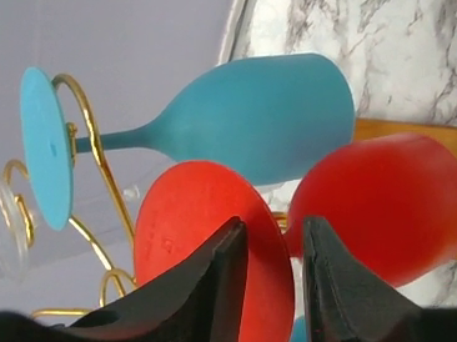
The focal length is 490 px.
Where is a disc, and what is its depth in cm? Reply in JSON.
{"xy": [45, 134], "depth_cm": 22.9}
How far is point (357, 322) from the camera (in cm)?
7.1
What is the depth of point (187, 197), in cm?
16.2
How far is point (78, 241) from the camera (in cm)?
71.3
